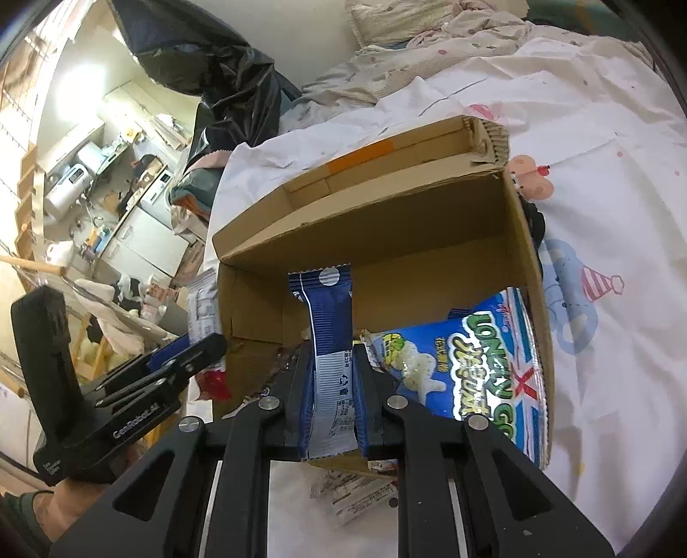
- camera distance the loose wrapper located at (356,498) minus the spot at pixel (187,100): -234.4 cm
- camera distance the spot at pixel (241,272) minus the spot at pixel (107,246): -142.9 cm
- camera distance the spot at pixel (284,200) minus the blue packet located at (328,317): 27.9 cm
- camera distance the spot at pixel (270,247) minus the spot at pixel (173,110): -208.7 cm
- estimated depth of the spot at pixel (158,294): 192.7 cm
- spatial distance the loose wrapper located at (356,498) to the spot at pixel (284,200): 39.6 cm
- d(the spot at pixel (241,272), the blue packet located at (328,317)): 20.8 cm
